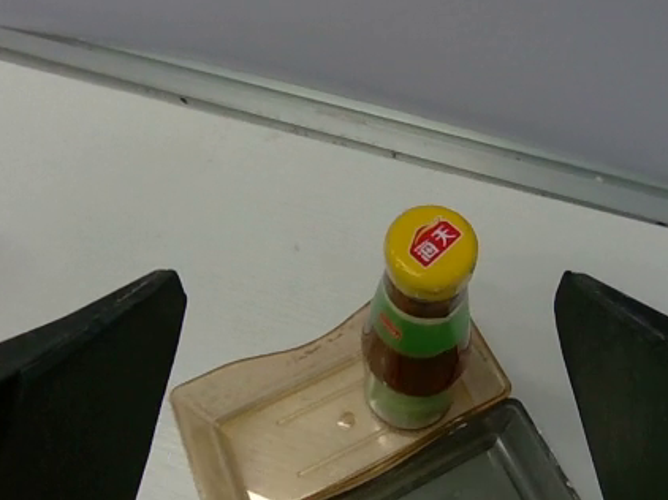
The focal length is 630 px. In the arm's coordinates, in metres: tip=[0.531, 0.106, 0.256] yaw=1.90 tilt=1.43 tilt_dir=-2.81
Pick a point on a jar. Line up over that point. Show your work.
Jar: pixel (418, 329)
Spot straight below the gripper: (377, 451)
Error right in the image ≈ 0.018 m
Error up in the image ≈ 0.027 m
Image right, in the arm's axes = (cos(yaw), sin(yaw)) = (cos(1.90), sin(1.90)) = (-0.323, 0.946)
Image up, in the arm's axes = (-sin(yaw), cos(yaw)) = (-0.946, -0.323)
Move = error right × image right + error up × image up = 0.018 × (-0.323, 0.946) + 0.027 × (-0.946, -0.323) = (-0.031, 0.008) m
New position = tip + move = (0.531, 0.106) + (-0.031, 0.008) = (0.500, 0.114) m
Length of the move = √((-0.031)² + 0.008²) = 0.032 m
Lined up before the move (within 0.02 m)? 0.032 ≥ 0.02, so no
